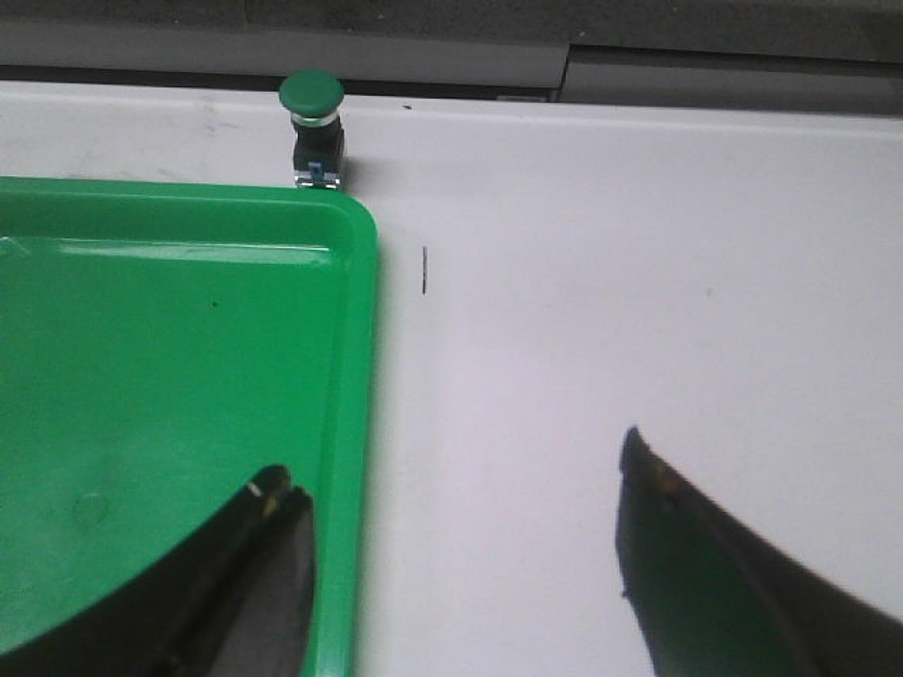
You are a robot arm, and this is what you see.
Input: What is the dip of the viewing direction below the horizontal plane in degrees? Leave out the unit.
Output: 57
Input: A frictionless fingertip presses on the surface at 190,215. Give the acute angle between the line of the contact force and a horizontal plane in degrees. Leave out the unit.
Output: 17
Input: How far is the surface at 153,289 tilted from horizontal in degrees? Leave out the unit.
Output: 0
